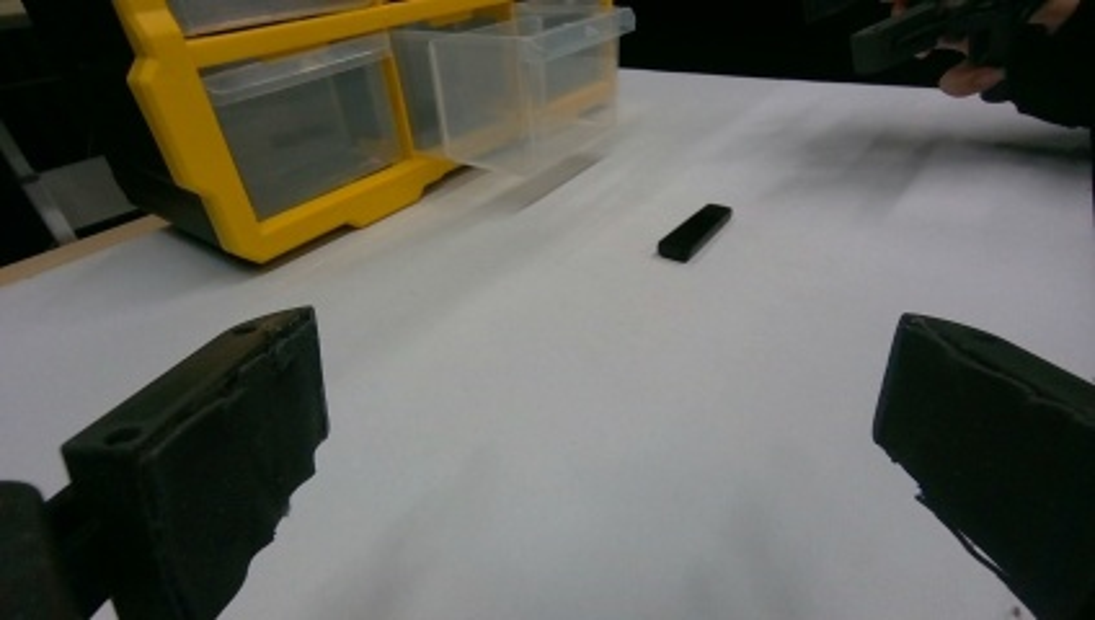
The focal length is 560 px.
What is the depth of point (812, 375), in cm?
21.7
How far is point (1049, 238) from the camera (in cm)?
28.8
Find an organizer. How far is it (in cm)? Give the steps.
Position in the image: (316, 112)
Edges: (151, 131), (605, 131)
Size in the image = 605 - 151 = 454 px
Physical size ≈ 27.5 cm
Distance = focal length · physical size / size in the image = 560 · 27.5 / 454 = 33.9 cm
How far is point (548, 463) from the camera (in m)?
0.191
